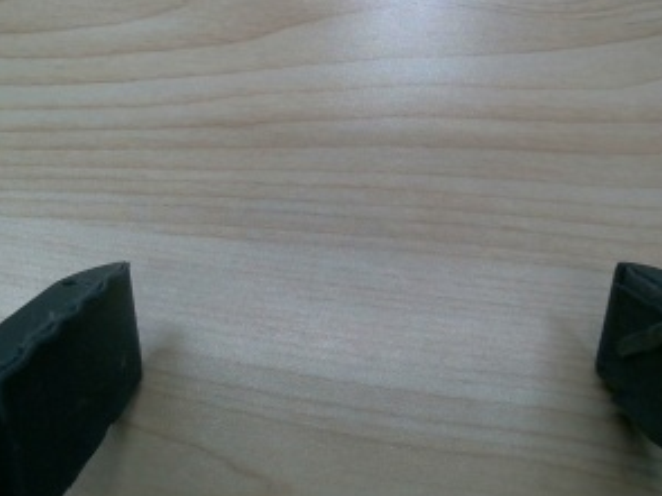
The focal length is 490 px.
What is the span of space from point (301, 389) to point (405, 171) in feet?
0.19

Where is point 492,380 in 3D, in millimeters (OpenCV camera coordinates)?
(32, 26, 95)

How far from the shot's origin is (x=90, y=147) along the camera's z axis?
12.2 centimetres

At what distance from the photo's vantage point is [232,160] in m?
0.12

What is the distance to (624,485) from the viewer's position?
0.285 feet

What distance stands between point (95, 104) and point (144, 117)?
0.049 feet

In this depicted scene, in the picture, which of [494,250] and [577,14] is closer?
[494,250]

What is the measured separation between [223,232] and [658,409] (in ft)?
0.28

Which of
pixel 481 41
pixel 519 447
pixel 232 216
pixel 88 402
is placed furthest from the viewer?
pixel 481 41

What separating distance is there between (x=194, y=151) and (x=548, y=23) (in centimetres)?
10.9

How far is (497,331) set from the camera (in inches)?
3.93

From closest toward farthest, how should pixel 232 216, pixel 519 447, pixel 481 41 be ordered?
pixel 519 447
pixel 232 216
pixel 481 41

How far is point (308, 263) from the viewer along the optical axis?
0.11m

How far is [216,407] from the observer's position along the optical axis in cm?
9.3

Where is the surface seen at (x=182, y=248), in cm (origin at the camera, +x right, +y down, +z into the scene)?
(-3.3, 0.0, 10.8)

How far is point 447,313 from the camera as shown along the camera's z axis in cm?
10.2

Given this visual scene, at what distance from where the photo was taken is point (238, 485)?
87mm

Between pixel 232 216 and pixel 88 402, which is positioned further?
pixel 232 216

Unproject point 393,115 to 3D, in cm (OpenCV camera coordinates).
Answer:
(1.6, -3.4, 12.7)

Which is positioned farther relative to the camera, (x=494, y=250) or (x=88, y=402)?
(x=494, y=250)

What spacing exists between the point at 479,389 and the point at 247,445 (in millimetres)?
45

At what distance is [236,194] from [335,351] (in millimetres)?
44

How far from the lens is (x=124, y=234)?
0.11 meters
